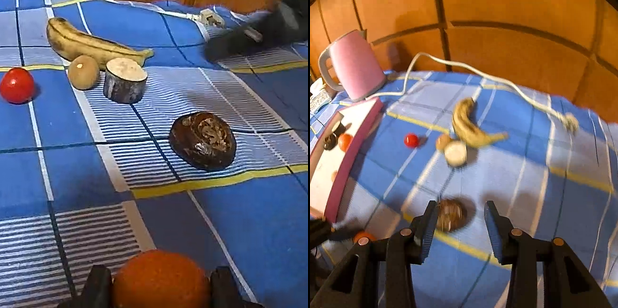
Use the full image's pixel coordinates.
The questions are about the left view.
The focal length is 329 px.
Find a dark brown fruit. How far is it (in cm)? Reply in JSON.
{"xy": [203, 140], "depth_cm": 20.3}
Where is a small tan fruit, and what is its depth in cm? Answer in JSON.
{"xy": [83, 71], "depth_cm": 23.8}
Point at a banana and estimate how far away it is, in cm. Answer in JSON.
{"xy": [93, 44], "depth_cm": 24.1}
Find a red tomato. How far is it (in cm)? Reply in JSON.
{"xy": [16, 84], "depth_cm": 20.6}
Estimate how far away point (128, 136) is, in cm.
21.9
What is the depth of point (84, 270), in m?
0.142
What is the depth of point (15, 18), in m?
0.321
